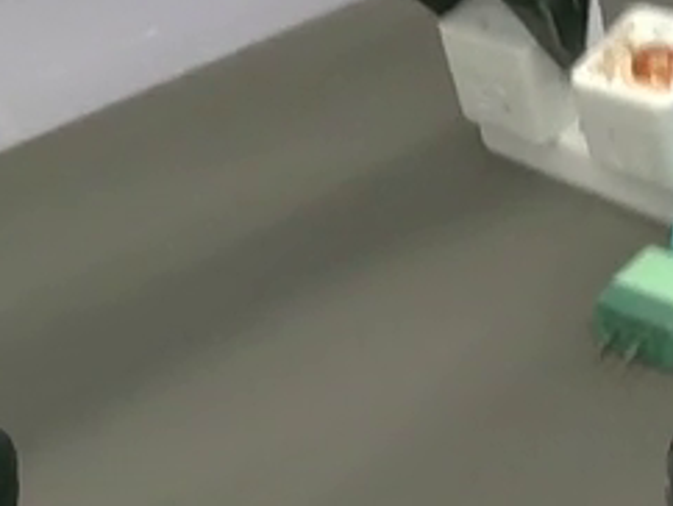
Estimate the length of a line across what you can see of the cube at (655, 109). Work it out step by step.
True span ~ 7.7 cm
Opposite edges: (643, 179), (672, 12)
Span in the image = sqrt((672 - 643)**2 + (179 - 12)**2) = 169 px
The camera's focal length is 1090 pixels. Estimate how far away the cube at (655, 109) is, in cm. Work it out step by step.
Distance = focal length * true span / span in the image = 1090 * 7.7 / 169 = 49.7 cm
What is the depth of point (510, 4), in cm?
47.3
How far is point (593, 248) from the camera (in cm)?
53.1
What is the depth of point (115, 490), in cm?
45.0
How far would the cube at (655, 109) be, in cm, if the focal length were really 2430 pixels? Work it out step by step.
Distance = focal length * true span / span in the image = 2430 * 7.7 / 169 = 110.7 cm
